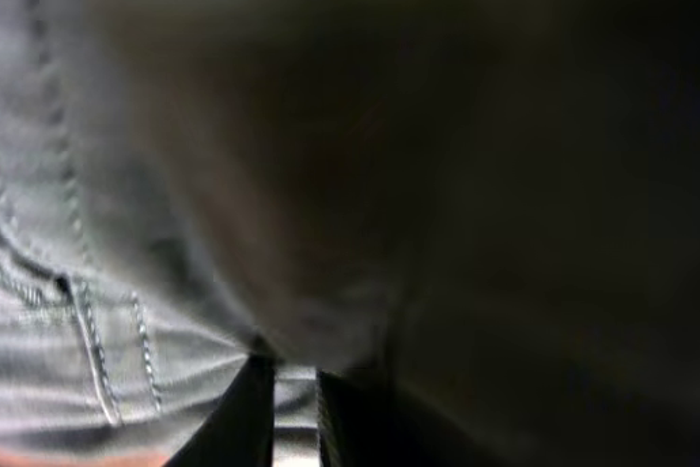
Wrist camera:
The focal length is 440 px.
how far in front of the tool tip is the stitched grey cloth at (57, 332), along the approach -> Roughly 12 millimeters.
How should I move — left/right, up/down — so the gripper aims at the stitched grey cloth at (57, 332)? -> 57 millimeters to the left, then 3 millimeters up.
